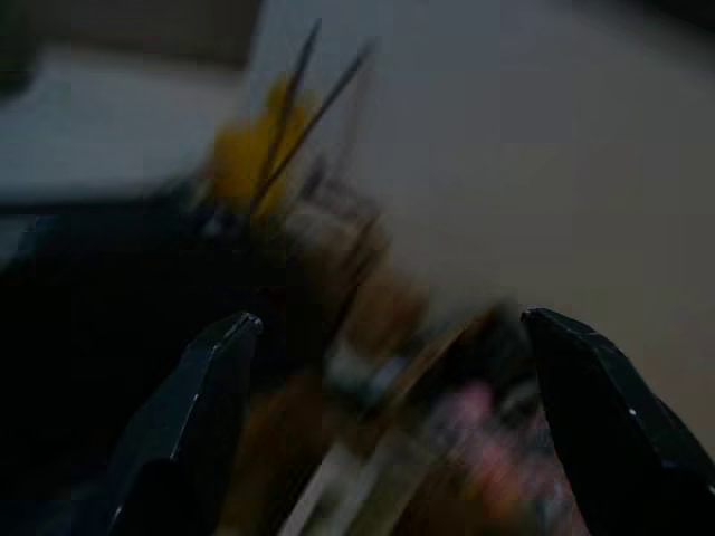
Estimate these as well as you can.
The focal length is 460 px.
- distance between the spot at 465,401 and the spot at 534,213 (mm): 432
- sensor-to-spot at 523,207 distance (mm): 1018
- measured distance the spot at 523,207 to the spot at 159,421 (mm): 1037
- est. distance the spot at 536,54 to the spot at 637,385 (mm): 1033
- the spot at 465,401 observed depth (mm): 927
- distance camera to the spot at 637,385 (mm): 77
